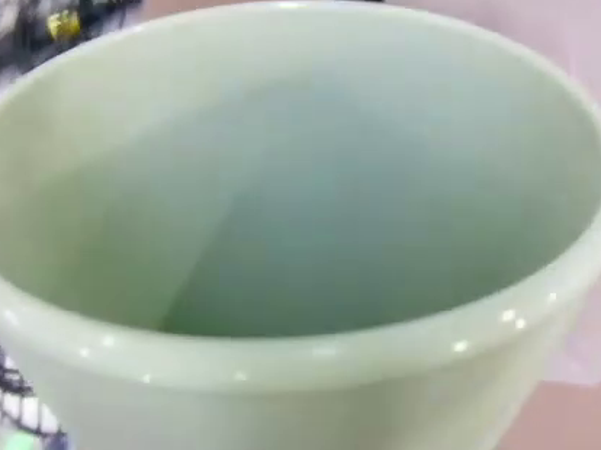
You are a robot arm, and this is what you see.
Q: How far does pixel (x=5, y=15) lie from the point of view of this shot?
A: 23 inches
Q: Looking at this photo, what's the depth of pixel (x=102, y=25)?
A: 23 inches
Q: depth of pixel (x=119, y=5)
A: 23 inches
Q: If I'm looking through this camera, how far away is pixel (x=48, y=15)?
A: 23 inches
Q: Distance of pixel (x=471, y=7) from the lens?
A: 17 inches
